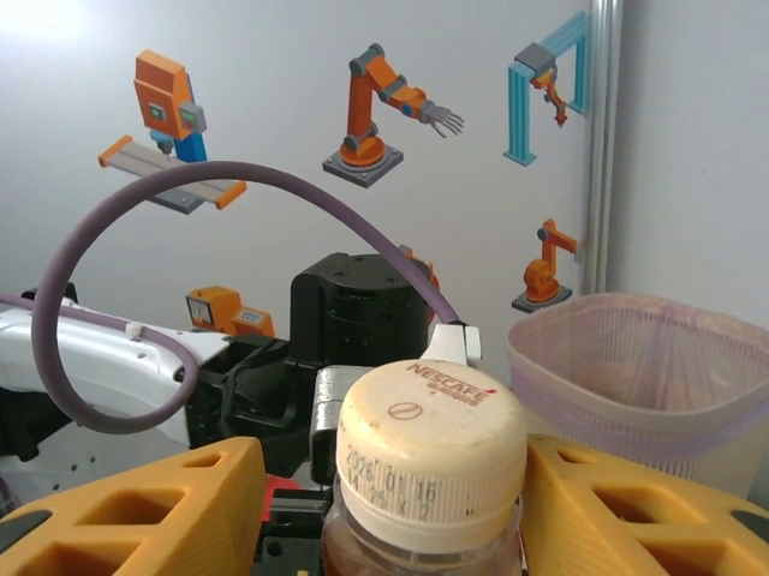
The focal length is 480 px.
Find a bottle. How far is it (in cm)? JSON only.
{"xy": [430, 432], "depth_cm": 7.2}
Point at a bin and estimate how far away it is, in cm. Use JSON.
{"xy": [653, 381], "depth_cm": 64.3}
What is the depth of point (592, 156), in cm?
79.4
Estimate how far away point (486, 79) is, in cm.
72.6
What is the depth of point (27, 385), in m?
0.327
